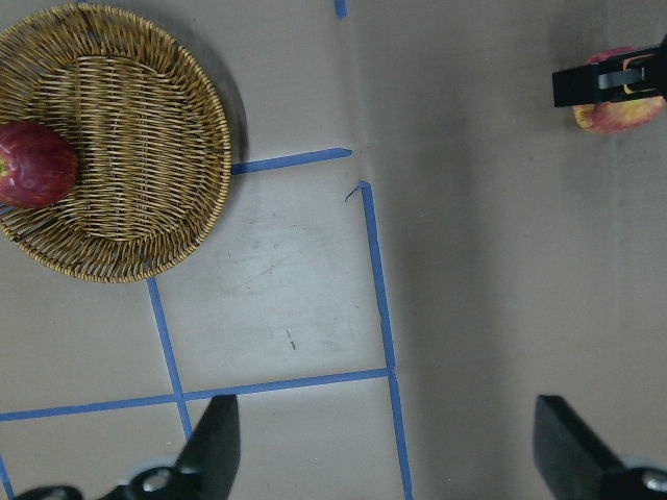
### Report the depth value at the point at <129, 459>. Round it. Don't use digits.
fifty-seven centimetres

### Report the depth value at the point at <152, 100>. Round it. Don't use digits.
forty-six centimetres

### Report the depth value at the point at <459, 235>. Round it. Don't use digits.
forty-nine centimetres

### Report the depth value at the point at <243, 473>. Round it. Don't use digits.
fifty-six centimetres

